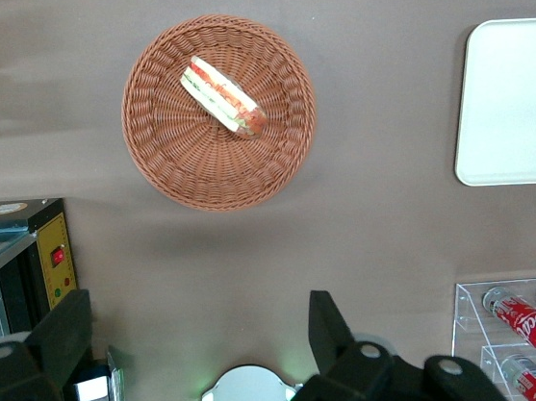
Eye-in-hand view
**Question:** Gripper frame: the sandwich near (223, 96)'s up/down offset from the tool axis?
**Answer:** Up: 10.3 cm.

**Question:** Quick one: lateral offset from the jaws to the sandwich near (223, 96)?
**Answer:** Right: 0.5 cm.

**Question:** After going 24 cm forward, am I still short of the sandwich near (223, 96)? (Y/N)
**Answer:** Y.

